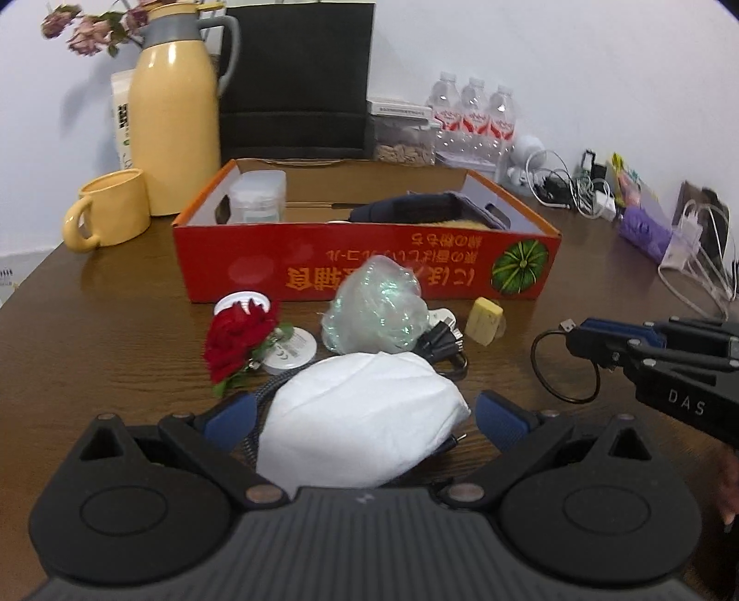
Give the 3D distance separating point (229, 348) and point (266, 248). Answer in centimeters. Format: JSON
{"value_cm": 8.9}
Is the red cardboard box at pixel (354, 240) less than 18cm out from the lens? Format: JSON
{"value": false}
